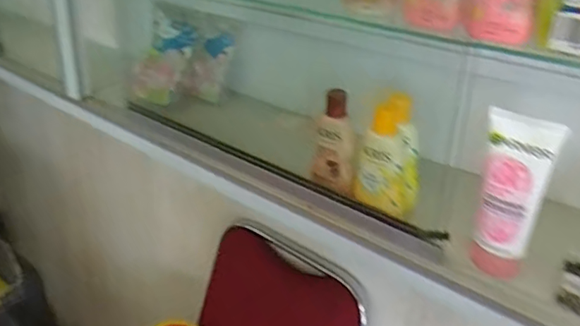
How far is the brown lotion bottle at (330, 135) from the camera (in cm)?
53.2
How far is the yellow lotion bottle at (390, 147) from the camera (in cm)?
51.1
